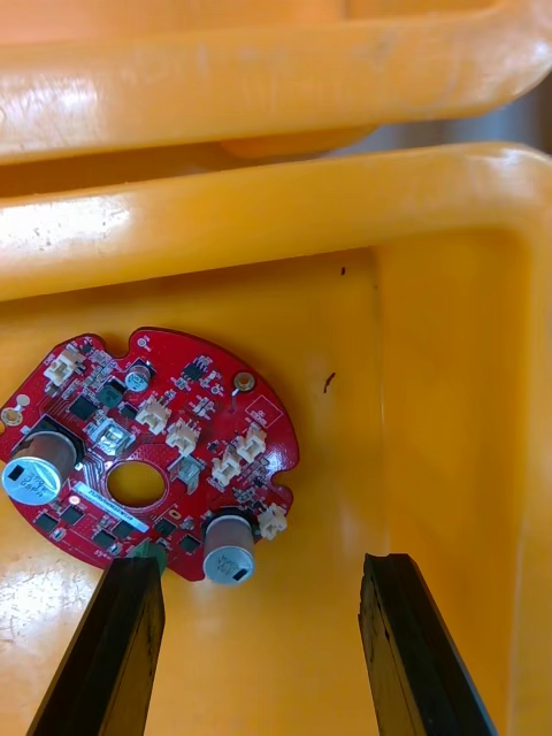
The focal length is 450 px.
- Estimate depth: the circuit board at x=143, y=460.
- around 0.139 meters
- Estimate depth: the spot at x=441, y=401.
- around 0.126 meters
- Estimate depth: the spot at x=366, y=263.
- around 0.145 meters
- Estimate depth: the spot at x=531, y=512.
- around 0.102 meters
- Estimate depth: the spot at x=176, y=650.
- around 0.173 meters
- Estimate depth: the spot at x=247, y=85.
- around 0.068 meters
